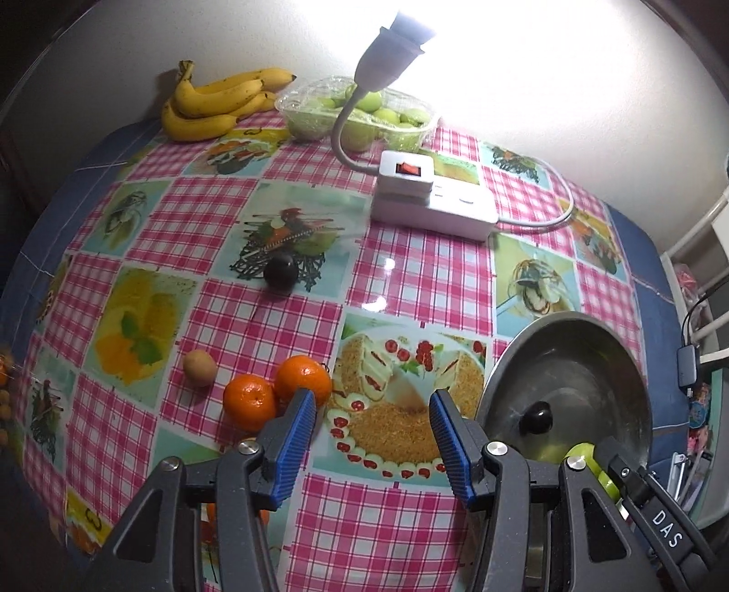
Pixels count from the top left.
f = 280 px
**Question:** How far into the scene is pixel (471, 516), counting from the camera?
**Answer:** 129 millimeters.

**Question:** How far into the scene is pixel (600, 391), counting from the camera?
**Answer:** 198 millimeters.

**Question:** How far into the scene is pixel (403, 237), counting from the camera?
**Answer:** 237 millimeters.

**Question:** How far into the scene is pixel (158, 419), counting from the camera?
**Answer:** 156 millimeters.

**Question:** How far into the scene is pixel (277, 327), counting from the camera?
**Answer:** 195 millimeters.

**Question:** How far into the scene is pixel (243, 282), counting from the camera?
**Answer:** 206 millimeters.

